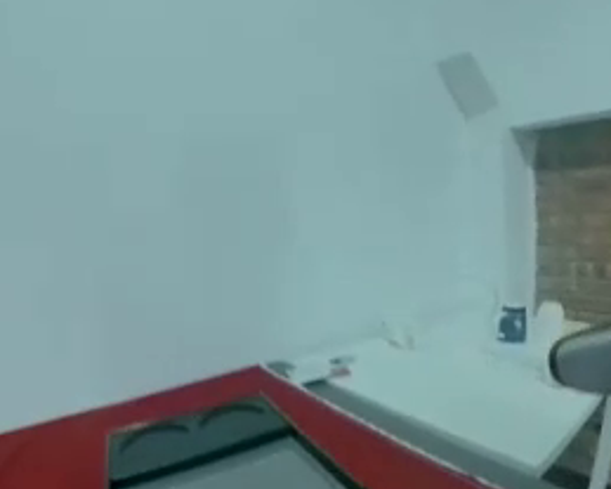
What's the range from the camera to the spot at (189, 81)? Approx. 0.796 meters
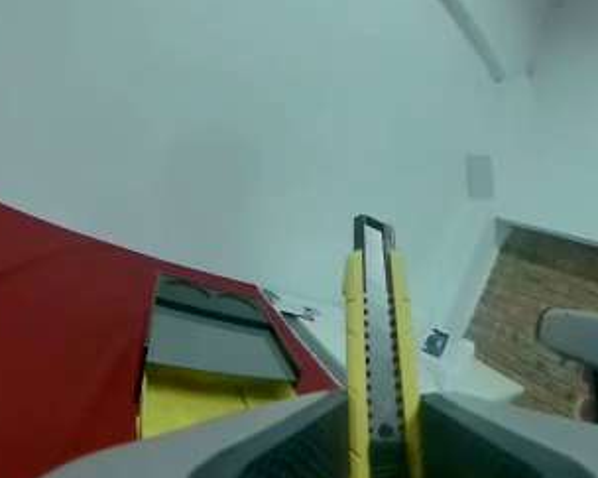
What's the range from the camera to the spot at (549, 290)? Approx. 1.064 meters
